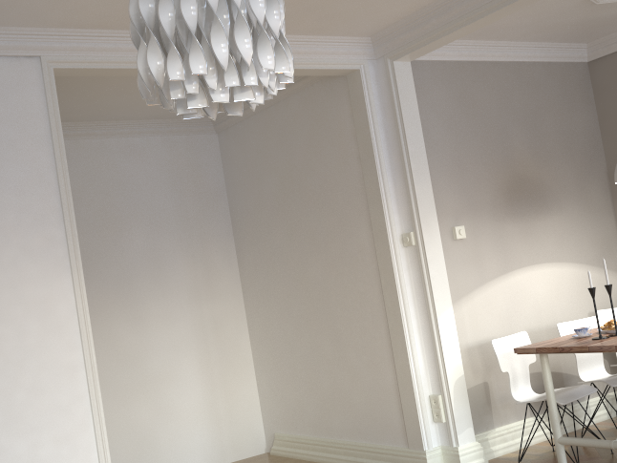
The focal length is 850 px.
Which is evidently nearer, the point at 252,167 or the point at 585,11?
the point at 585,11

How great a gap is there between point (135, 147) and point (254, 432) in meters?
2.50

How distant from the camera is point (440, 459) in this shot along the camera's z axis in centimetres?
531

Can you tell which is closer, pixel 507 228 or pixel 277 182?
pixel 507 228

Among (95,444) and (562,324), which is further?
(562,324)

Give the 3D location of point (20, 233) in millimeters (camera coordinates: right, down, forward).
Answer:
(-1413, 9, 4099)

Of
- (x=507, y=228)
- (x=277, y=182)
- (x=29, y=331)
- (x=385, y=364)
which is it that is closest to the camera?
(x=29, y=331)

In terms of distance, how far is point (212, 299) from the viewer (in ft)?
22.4

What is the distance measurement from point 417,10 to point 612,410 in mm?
3277

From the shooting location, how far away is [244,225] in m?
6.85

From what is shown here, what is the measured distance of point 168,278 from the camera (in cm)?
664

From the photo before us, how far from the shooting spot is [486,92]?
6055 millimetres

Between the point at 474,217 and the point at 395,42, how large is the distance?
1329 millimetres

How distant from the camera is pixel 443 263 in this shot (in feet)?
17.7

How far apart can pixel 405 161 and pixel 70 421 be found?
2.58 metres

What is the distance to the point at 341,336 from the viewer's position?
19.4ft

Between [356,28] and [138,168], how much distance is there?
2.33 meters

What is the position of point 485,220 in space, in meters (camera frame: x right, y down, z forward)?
(1.21, -0.07, 5.87)

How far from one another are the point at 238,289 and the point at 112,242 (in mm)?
1144

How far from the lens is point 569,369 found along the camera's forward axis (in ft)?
20.1

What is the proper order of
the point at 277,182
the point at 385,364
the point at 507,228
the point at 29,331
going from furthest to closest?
the point at 277,182, the point at 507,228, the point at 385,364, the point at 29,331

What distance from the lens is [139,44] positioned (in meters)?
1.86

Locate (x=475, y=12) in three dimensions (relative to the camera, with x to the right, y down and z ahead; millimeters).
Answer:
(927, -1219, 4777)
